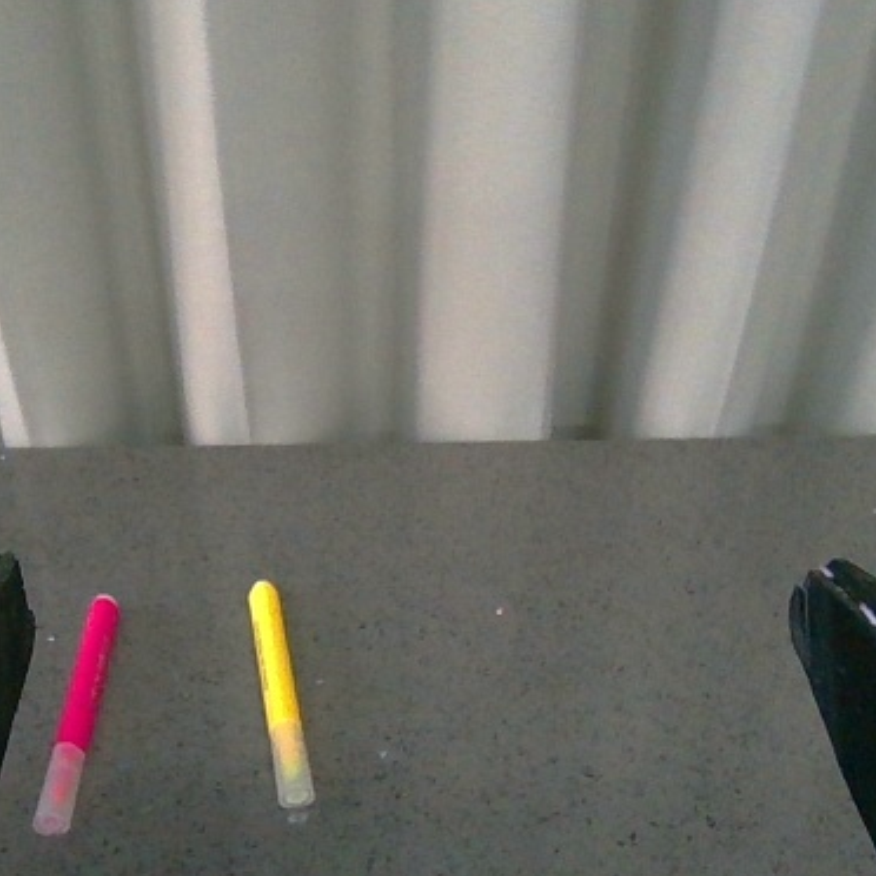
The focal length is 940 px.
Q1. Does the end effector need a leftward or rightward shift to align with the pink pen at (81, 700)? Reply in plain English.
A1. That's left.

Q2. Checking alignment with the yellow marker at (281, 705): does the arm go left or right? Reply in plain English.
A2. Confirmed: left.

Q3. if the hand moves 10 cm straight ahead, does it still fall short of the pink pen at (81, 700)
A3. Yep

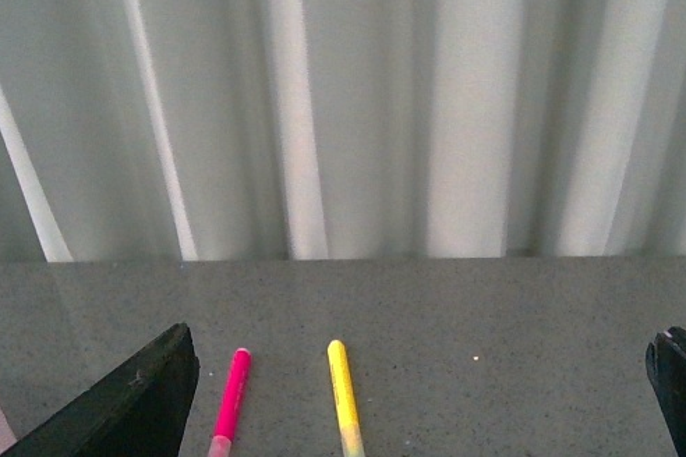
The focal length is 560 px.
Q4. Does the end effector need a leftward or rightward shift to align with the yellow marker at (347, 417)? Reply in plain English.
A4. That's left.

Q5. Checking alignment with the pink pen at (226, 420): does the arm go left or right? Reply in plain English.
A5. Confirmed: left.

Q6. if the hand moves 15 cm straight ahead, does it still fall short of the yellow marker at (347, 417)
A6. Yep

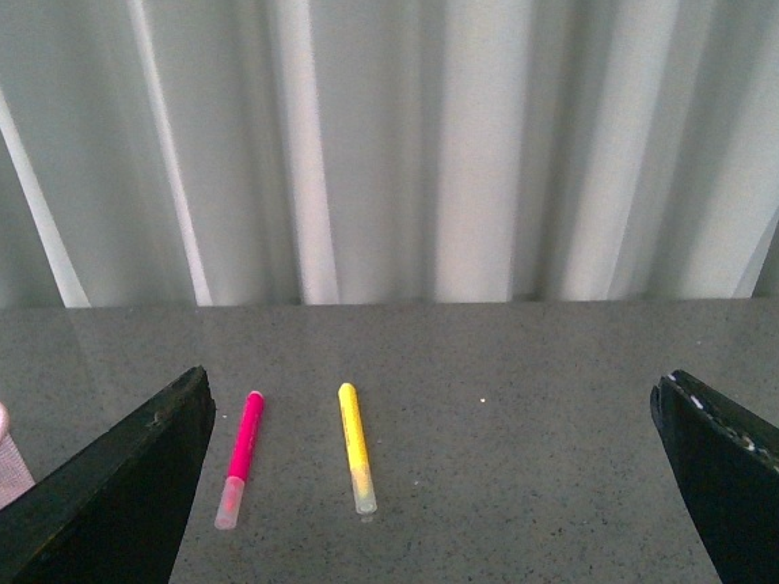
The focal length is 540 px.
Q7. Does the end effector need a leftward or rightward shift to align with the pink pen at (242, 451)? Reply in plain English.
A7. That's left.

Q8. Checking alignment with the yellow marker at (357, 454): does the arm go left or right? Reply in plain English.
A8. Confirmed: left.

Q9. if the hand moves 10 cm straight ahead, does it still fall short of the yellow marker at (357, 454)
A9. Yep

